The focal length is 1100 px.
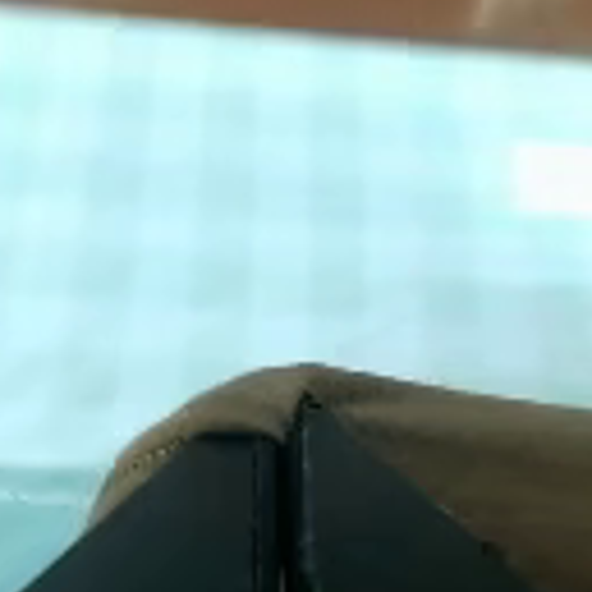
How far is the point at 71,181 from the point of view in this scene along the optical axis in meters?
0.74

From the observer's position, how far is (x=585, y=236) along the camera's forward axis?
76.6 centimetres

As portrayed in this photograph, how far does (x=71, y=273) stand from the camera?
0.70 m

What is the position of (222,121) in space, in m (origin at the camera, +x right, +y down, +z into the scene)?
(-0.052, -0.124, 0.780)

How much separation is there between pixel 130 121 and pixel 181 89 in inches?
1.84

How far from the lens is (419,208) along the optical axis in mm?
763

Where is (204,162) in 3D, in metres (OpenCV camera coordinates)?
(-0.063, -0.092, 0.759)

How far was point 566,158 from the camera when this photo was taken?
800mm

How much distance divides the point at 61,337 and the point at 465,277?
26.6 cm

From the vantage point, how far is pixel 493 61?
841 mm

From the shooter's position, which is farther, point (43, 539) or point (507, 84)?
point (507, 84)

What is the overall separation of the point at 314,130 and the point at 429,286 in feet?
0.48

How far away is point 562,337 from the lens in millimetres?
723

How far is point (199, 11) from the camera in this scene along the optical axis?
82.7cm

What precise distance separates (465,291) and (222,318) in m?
0.16

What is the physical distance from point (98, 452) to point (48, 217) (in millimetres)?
164

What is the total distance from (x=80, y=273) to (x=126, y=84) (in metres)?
0.16

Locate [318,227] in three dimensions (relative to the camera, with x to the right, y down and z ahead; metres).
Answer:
(0.016, -0.047, 0.745)

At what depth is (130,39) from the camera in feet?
2.64
